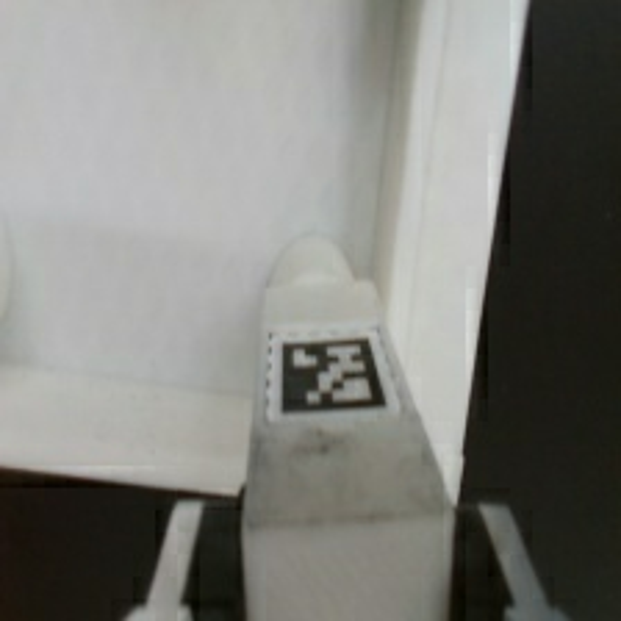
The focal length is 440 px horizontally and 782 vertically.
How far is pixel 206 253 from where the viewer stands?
14.5cm

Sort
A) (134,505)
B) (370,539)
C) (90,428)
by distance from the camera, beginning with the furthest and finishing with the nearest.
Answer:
(134,505), (90,428), (370,539)

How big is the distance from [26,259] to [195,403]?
59mm

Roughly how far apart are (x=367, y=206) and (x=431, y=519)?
8.8cm

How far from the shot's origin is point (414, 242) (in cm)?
12.2

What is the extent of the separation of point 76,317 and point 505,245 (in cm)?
14.6

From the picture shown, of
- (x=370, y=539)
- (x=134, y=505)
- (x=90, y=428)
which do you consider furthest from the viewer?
(x=134, y=505)

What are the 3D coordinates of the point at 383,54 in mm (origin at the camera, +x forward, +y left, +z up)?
(137, -21, 44)

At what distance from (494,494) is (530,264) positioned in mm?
52

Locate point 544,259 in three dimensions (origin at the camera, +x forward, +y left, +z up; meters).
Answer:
(0.154, -0.081, 0.009)

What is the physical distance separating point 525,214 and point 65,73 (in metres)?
0.150

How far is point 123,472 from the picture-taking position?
0.128 m

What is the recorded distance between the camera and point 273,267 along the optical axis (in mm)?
147

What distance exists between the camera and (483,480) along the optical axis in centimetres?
16.8

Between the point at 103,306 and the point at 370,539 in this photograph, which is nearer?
the point at 370,539

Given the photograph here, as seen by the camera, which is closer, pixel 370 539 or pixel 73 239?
pixel 370 539

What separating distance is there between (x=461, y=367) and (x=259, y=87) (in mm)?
78

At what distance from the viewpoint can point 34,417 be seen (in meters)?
0.133

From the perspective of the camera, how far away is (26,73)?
0.132m

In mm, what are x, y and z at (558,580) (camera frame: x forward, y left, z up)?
(179, -99, -63)

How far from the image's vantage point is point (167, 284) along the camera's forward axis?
5.74 inches

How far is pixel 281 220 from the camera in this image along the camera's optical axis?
0.144 metres

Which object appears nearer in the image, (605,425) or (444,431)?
(444,431)
